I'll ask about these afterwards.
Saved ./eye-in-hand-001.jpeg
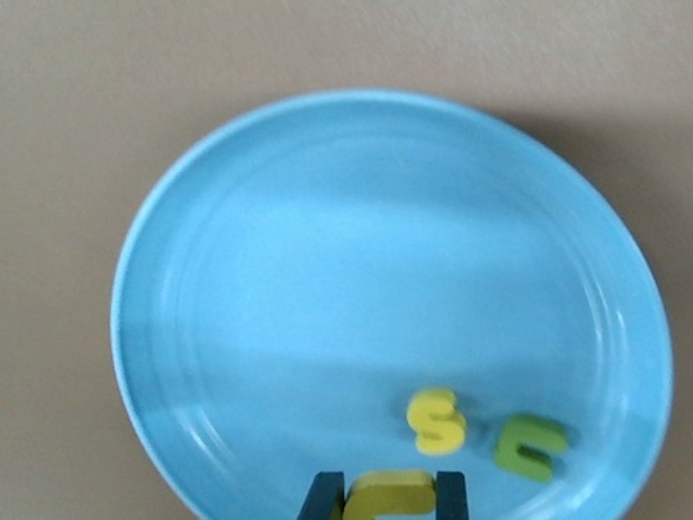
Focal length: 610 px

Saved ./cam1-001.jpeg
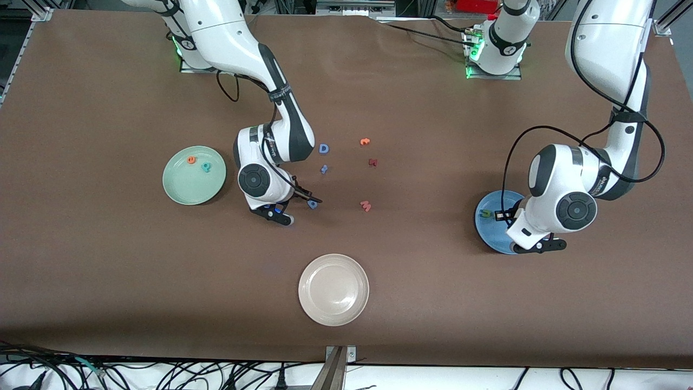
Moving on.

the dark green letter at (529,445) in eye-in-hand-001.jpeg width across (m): 0.025
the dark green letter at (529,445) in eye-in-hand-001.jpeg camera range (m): 0.233
